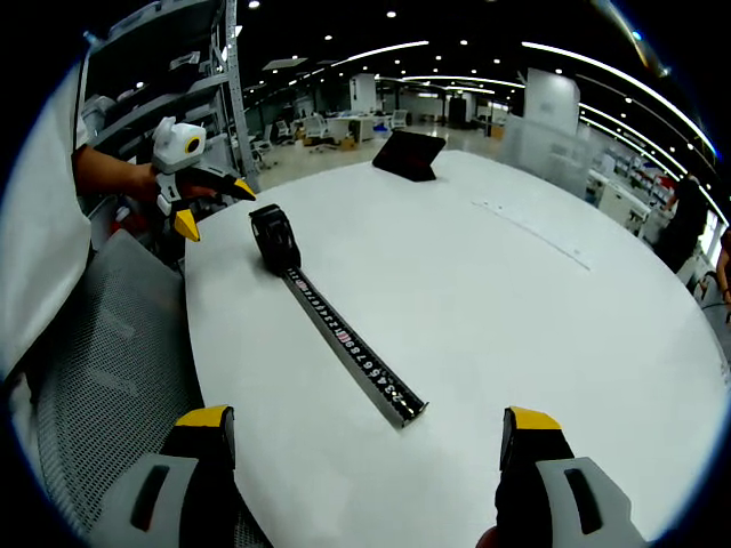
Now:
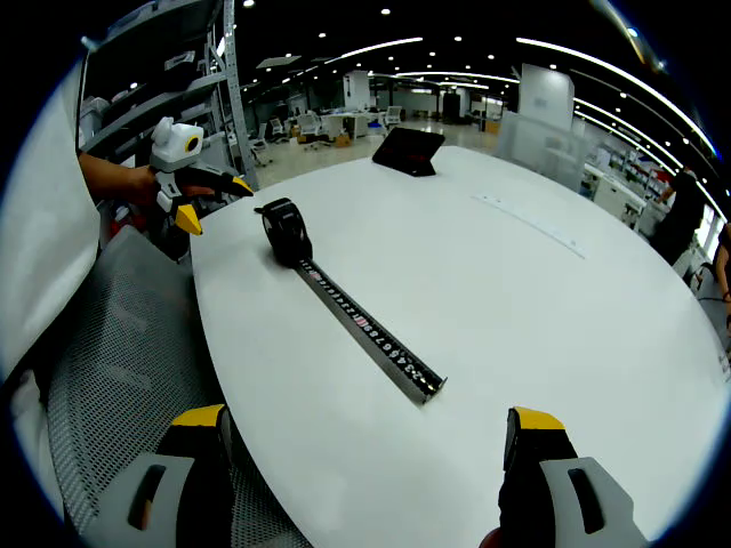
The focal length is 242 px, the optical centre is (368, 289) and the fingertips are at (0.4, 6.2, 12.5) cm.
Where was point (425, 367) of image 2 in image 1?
[406, 388]
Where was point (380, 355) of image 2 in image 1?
[361, 374]
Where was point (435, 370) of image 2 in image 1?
[416, 393]
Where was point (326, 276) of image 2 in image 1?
[312, 287]
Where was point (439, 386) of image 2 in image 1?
[420, 410]
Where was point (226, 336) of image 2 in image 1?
[213, 342]
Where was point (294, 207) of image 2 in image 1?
[282, 214]
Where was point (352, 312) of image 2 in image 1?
[335, 326]
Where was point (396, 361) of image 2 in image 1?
[377, 381]
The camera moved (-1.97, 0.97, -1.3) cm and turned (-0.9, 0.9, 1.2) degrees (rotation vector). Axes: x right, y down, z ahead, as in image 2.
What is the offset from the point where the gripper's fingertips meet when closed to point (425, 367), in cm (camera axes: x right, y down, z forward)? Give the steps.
In image 1: (406, 388)
Lens distortion: small
With the camera's turn undone = (406, 388) rotated by (0.9, -0.9, -1.2) degrees = (404, 383)
Disparity in x = 404 - 425 = -21 px
Pixels from centre = 404 - 368 = 36 px
Depth = (focal length * move right - pixels from centre * move ahead) / disparity = (242 * (-1.97) - 36 * (-1.3)) / (-21) = (-476.74 - (-46.8)) / (-21) = -429.94 / (-21) = 20.5 cm
Right of the camera ≈ 5.1 cm
Down from the camera ≈ 7.0 cm
Offset = (right, down, depth) - fingertips = (5.1, 7.0, 20.5) - (0.4, 6.2, 12.5) = (4.7, 0.8, 8.0) cm
If I closed now, would that point be between the fingertips? no
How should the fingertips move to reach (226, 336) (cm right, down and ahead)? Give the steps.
In image 1: (213, 342)
Lens distortion: too large to triangulate
Depth by eye ≈ 24.4 cm
Right of the camera ≈ -16.6 cm
Down from the camera ≈ 5.5 cm
Offset = (right, down, depth) - fingertips = (-16.6, 5.5, 24.4) - (0.4, 6.2, 12.5) = (-17.0, -0.7, 11.9) cm
If I closed now, would that point be between the fingertips? no
